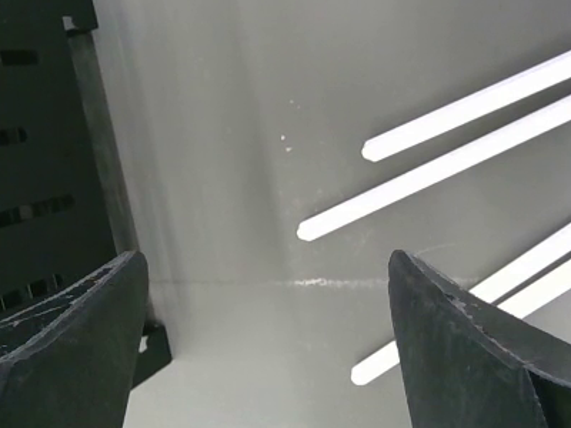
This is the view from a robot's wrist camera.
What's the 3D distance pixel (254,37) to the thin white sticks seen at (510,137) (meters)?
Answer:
0.103 meters.
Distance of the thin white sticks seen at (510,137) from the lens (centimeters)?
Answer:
17.7 centimeters.
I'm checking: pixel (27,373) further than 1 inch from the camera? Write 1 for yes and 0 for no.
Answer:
1
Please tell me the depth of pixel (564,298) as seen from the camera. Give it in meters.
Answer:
0.182 meters.
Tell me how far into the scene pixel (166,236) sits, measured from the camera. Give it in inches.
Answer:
10.6 inches.
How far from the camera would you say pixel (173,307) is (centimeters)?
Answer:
27.9 centimeters.
